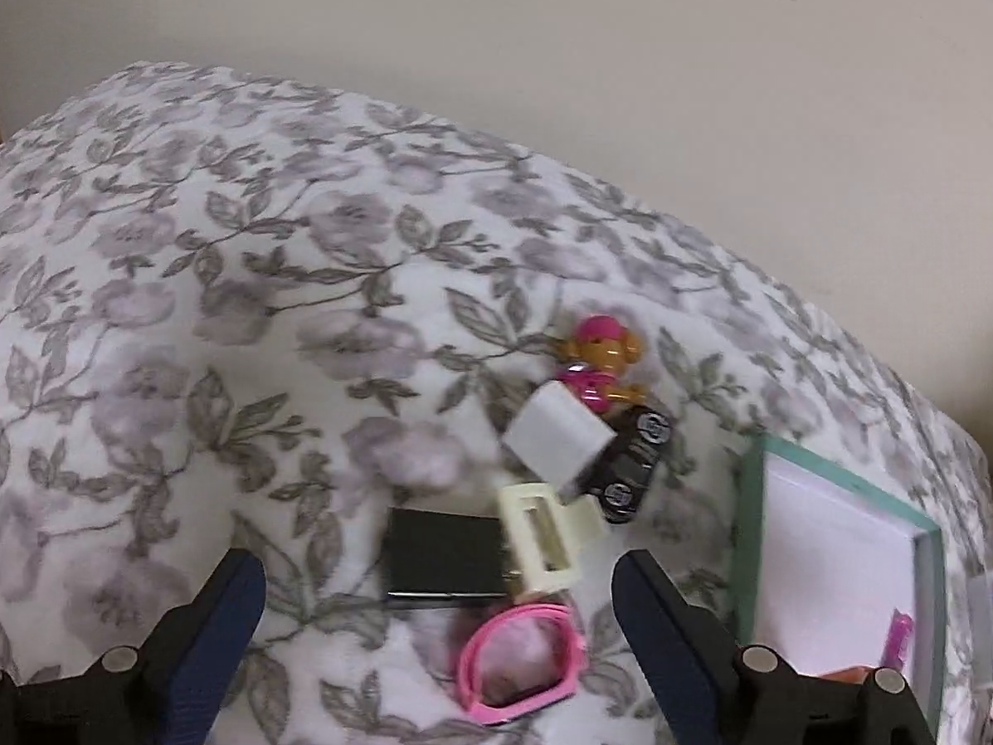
how wide the white cube located at x=553, y=444 is? Report lengths in millimetres. Answer in a sentence. -> I'd put it at 43 mm.
Which has the lower depth value, the black toy car located at x=632, y=469 or the black block located at x=441, y=556? Answer in a sentence. -> The black block is the nearer one.
Give me the depth of the cream clip located at x=544, y=533. Report lengths in millimetres. Tell me briefly. -> Maybe 229 mm.
